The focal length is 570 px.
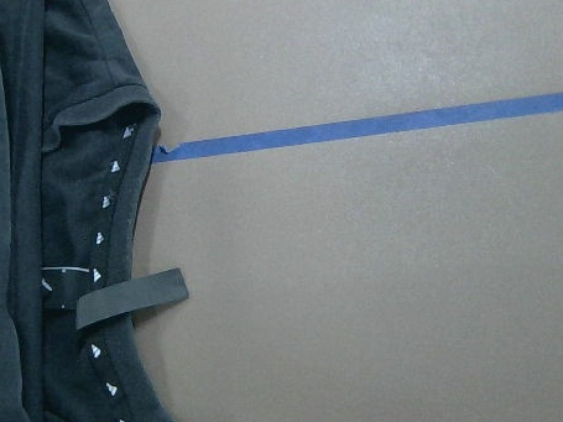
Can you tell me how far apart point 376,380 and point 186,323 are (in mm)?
93

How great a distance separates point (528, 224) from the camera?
27.6 centimetres

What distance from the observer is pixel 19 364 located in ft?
0.821

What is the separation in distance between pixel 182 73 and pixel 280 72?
0.184ft

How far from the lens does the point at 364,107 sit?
0.307m

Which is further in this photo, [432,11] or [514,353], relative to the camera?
[432,11]

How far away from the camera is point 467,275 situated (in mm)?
270

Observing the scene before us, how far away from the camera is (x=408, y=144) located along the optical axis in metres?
0.297

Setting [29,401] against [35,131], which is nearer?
[29,401]

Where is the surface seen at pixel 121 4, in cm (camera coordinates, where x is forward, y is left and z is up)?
(35.2, 9.8, 12.7)

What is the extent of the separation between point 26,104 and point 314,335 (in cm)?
20.2

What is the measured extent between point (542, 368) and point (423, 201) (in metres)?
0.091

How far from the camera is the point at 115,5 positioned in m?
0.352

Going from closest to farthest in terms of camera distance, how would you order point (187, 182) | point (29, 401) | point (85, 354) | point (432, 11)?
1. point (29, 401)
2. point (85, 354)
3. point (187, 182)
4. point (432, 11)

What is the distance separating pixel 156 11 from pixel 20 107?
3.90 inches

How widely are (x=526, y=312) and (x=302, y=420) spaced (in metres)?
0.111

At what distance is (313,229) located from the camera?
28.5 cm

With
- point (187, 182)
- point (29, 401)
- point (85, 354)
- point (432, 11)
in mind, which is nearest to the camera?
point (29, 401)

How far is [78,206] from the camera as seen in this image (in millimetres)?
298

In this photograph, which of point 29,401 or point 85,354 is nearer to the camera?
point 29,401

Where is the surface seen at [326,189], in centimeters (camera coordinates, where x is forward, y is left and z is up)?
(29.2, -2.2, 1.1)

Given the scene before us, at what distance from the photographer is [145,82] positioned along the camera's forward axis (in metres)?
0.328

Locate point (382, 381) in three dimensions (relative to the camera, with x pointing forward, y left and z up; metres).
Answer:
(0.256, -0.045, -0.077)
